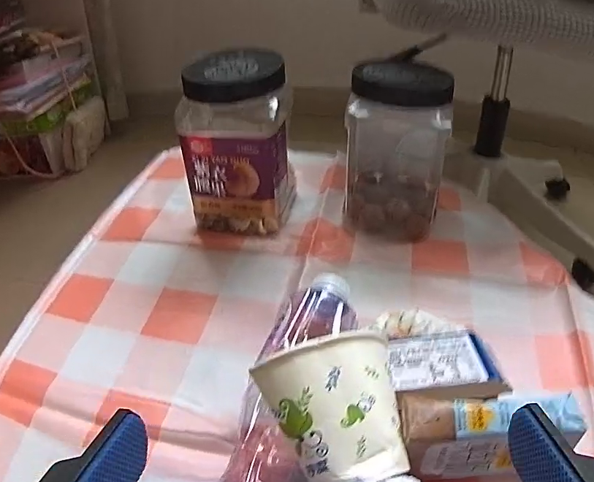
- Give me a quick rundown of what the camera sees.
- A table with a checked cover holds two clear jars with dark lids toward the back. Closer in are a patterned paper cup, a clear bottle lying down and a few small packages, with blue gripper fingertips at the bottom corners. Behind the table there's a chair base on the right and a stack of books or papers on the left.
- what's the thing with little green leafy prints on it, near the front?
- It's a paper cup.
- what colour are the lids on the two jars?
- Both lids are black.
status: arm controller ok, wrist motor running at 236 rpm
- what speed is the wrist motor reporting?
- The wrist motor is reporting 236 rpm.
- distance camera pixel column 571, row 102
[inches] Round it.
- 44 in
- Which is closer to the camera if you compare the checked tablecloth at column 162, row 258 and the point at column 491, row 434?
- the point at column 491, row 434
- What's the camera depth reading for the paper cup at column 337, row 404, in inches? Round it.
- 8 in
